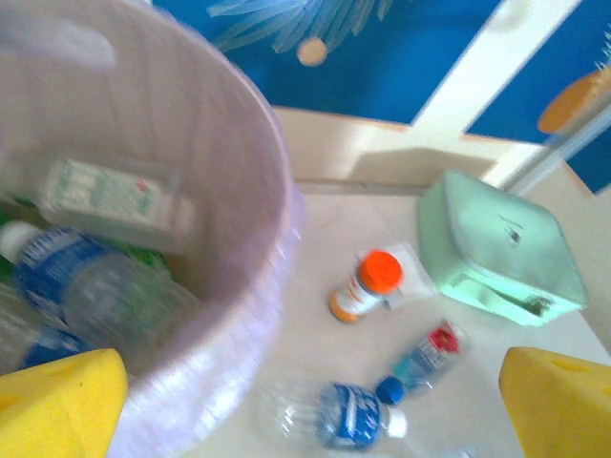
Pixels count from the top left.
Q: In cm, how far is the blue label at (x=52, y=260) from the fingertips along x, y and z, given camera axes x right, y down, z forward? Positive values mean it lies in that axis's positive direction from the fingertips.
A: (-17.1, -1.4, 15.5)
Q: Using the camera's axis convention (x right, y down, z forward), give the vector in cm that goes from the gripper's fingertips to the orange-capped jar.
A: (8.0, 2.1, 33.9)
